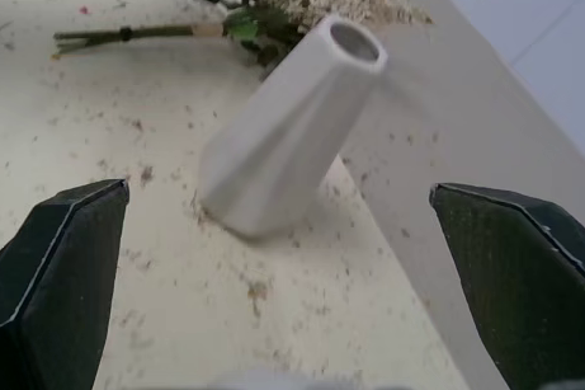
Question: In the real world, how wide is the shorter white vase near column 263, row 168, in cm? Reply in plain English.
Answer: Around 6 cm, I'd say.

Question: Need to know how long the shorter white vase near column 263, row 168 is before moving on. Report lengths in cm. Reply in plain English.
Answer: Maybe 14 cm.

